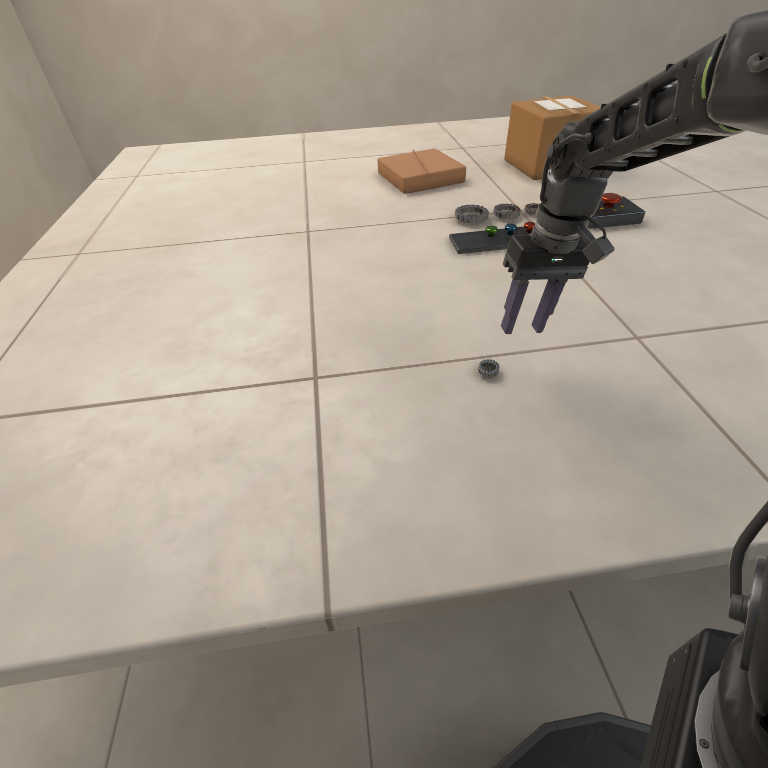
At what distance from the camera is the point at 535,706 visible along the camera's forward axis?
1.071m

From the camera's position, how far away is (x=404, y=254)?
1106mm

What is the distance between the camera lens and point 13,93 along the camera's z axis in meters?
2.823

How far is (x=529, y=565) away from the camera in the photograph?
0.533 m

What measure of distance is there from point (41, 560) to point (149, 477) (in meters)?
0.151

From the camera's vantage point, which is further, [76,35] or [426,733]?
[76,35]

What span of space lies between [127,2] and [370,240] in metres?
3.410

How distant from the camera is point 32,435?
71.4 centimetres

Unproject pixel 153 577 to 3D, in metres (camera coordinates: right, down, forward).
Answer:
(-0.278, 0.233, 0.539)

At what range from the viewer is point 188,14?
315.7cm

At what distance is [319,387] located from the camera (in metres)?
0.770

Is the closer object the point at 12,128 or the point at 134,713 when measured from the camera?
the point at 134,713

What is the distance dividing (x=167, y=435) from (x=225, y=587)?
0.282m

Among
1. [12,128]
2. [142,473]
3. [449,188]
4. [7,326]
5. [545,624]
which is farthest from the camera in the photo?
[12,128]

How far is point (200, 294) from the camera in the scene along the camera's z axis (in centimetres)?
100.5

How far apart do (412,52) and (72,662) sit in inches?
165.80

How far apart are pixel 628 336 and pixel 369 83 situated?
11.966 ft

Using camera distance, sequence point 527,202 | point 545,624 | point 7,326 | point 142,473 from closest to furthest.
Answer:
point 142,473, point 7,326, point 545,624, point 527,202

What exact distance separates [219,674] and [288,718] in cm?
21.3

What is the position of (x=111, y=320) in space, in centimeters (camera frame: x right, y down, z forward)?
(-57.4, -13.4, 94.3)

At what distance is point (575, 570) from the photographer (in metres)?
0.527

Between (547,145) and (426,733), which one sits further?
(547,145)

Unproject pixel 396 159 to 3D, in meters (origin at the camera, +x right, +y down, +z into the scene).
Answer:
(0.041, -0.743, 1.481)
